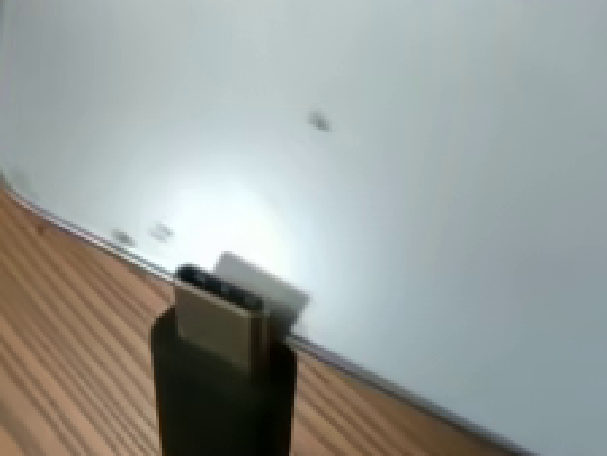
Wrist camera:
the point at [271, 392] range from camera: 8.7 cm.
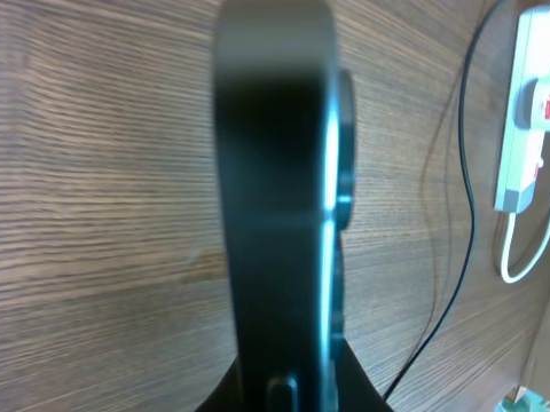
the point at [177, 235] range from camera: 17.3 cm.
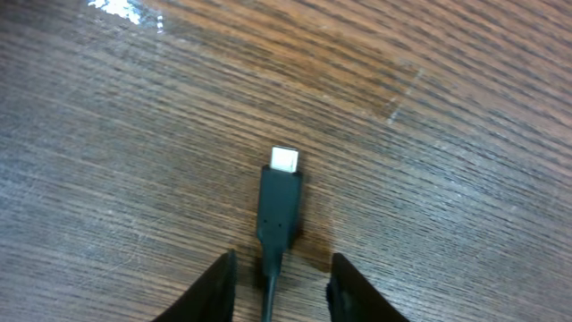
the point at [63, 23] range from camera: 7.5 cm.
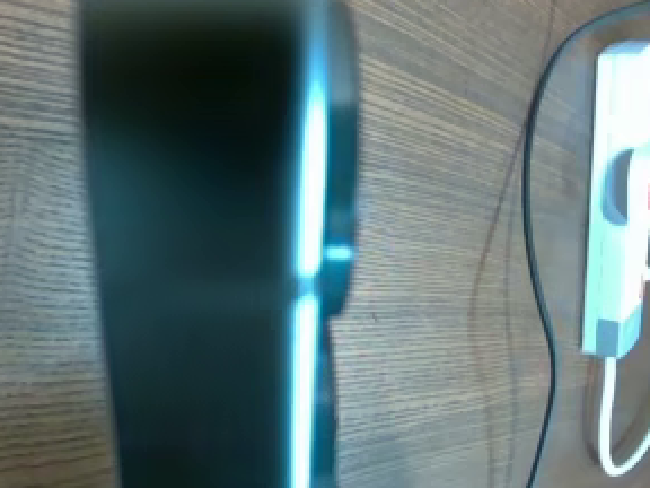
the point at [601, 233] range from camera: 48.9 cm.
